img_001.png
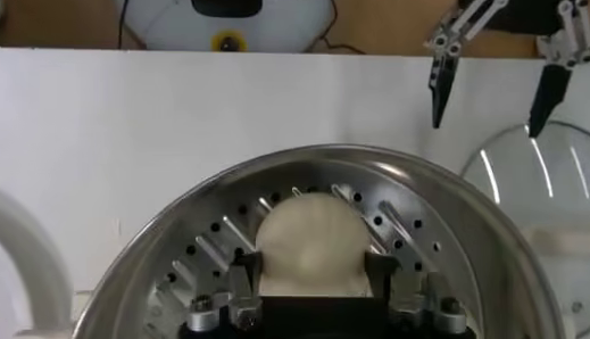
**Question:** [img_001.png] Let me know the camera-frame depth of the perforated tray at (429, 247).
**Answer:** approx. 29.2 cm

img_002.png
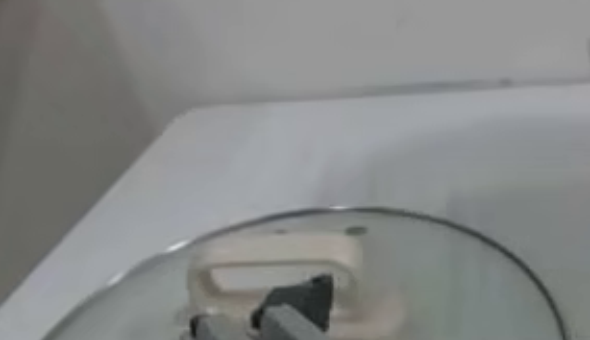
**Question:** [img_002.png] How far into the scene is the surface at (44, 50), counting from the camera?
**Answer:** approx. 75.4 cm

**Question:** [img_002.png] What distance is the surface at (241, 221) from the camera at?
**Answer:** approx. 50.8 cm

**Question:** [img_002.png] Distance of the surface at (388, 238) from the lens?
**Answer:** approx. 44.8 cm

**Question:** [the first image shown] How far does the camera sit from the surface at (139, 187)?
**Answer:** approx. 39.1 cm

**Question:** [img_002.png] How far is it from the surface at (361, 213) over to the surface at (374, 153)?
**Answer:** approx. 10.4 cm

